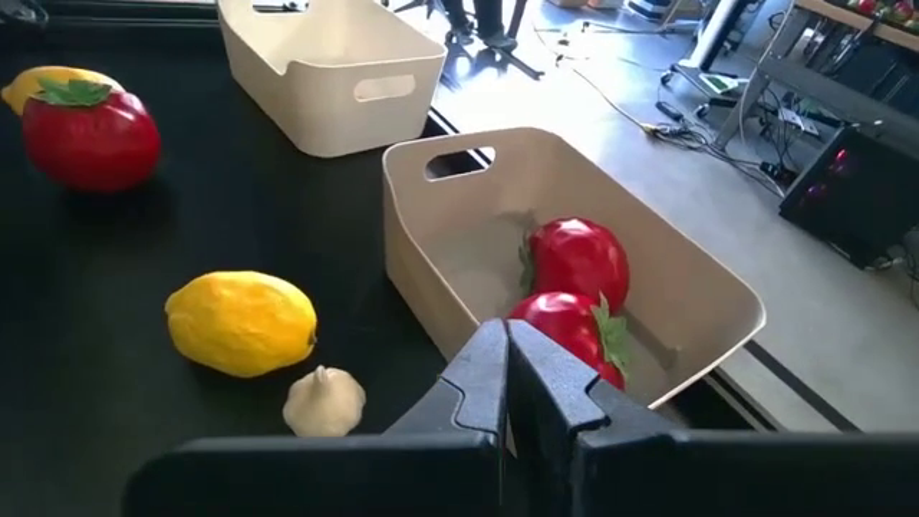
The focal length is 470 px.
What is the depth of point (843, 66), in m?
2.394
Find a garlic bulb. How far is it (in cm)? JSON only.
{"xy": [323, 399], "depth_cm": 20.8}
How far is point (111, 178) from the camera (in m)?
0.283
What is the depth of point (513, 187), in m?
0.348
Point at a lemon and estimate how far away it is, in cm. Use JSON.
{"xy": [240, 322], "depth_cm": 20.7}
